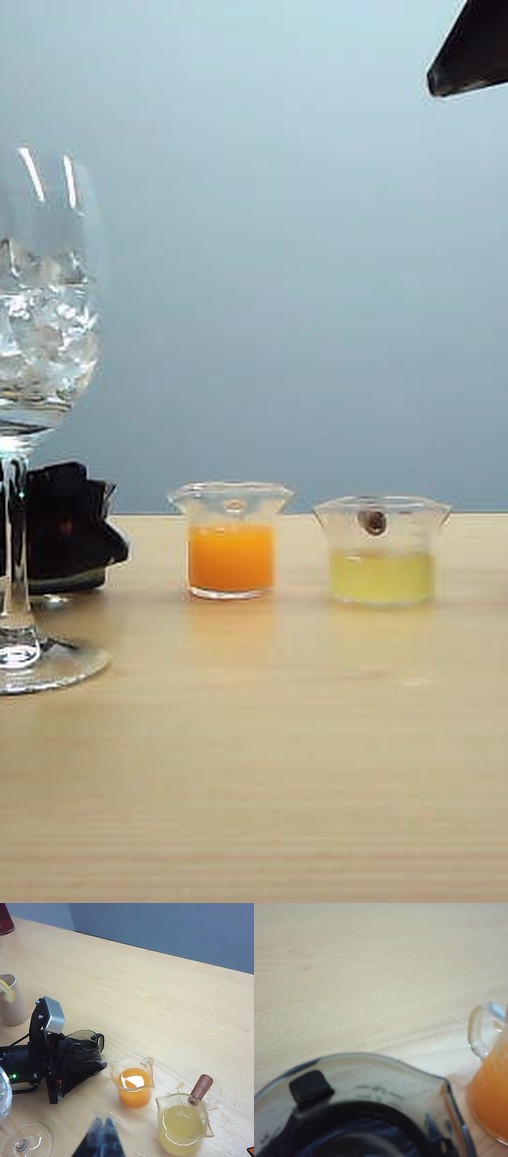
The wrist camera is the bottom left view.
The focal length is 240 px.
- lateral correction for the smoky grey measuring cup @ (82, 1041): Left.
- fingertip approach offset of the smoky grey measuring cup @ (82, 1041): 27 centimetres.
